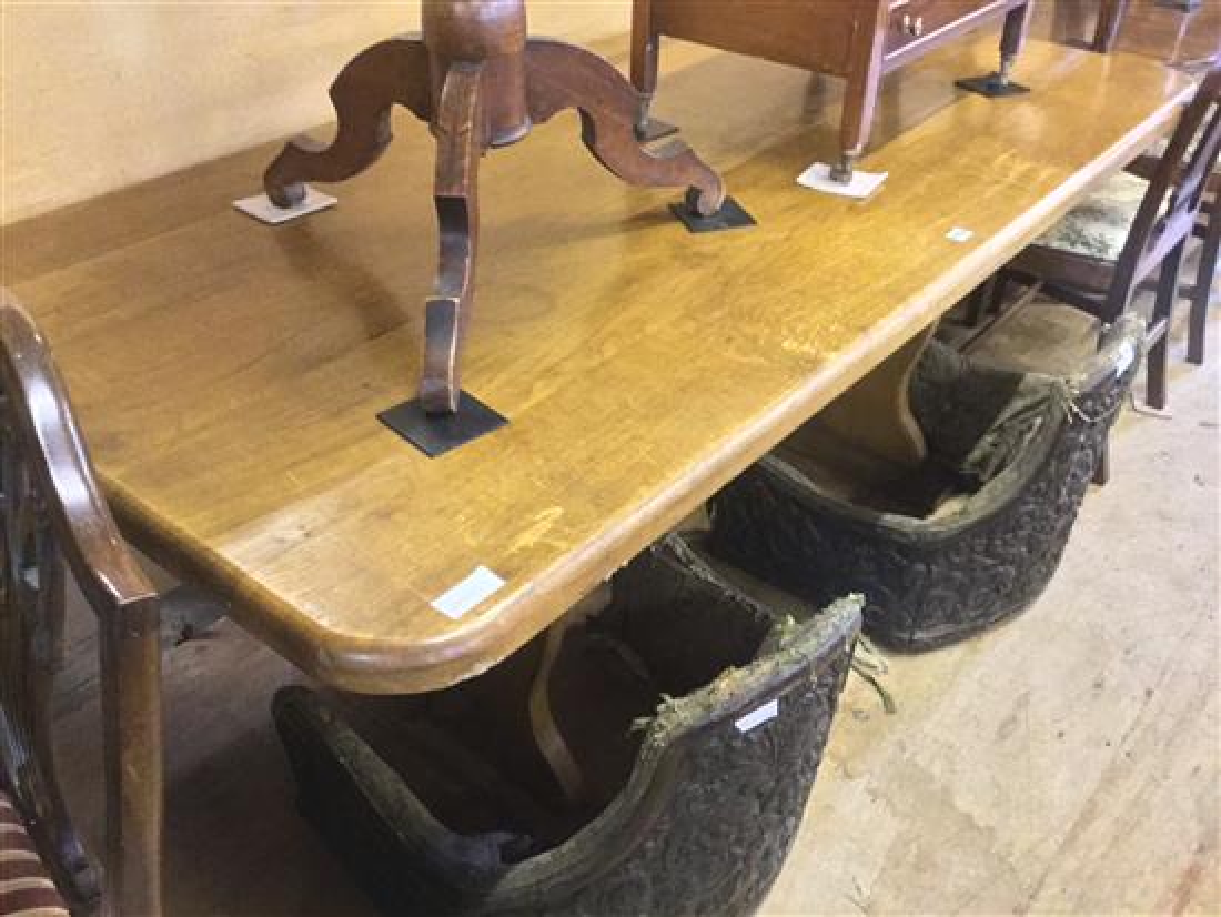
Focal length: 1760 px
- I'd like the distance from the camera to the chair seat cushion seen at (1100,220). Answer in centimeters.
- From where the picture was taken, the chair seat cushion seen at (1100,220) is about 339.3 centimeters away.
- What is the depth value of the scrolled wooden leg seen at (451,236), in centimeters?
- Measured from the camera, the scrolled wooden leg seen at (451,236) is 190.3 centimeters away.
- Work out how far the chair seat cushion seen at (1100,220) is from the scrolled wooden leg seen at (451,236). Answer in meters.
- The 3D distance between the chair seat cushion seen at (1100,220) and the scrolled wooden leg seen at (451,236) comes to 1.872 meters.
